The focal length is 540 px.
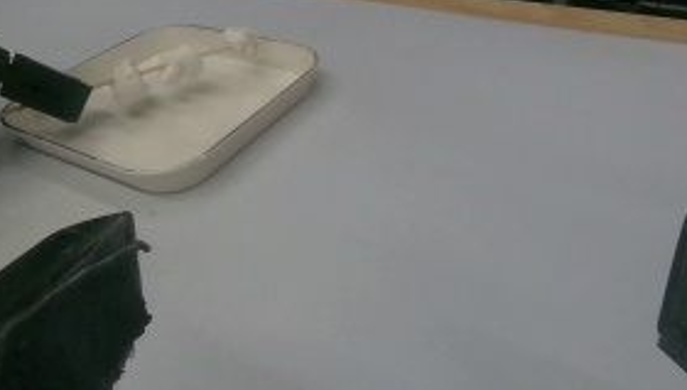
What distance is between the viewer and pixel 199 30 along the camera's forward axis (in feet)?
1.259

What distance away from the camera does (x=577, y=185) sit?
0.249 metres

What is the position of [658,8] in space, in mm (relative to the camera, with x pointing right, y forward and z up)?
(996, 1679, 590)

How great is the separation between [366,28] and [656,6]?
5.467ft

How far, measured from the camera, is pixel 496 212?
9.42 inches

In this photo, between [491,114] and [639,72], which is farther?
[639,72]

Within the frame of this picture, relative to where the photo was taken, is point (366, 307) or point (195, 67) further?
point (195, 67)

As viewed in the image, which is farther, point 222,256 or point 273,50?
point 273,50

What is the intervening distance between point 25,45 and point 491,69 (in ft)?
1.210

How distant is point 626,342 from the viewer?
0.600 ft

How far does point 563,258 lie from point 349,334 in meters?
0.093

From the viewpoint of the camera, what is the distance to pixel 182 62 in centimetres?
35.5

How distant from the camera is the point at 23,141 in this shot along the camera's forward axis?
0.317m

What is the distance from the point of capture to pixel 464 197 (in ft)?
0.816

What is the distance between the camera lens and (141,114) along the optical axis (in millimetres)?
329

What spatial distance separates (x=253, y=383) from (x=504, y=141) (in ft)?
0.586

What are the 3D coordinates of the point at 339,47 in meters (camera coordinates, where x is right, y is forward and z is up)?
(-0.003, 0.387, 0.106)

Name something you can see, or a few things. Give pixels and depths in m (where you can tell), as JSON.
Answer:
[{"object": "tray", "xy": [195, 155]}, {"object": "skewer", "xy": [168, 65], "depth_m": 0.354}]
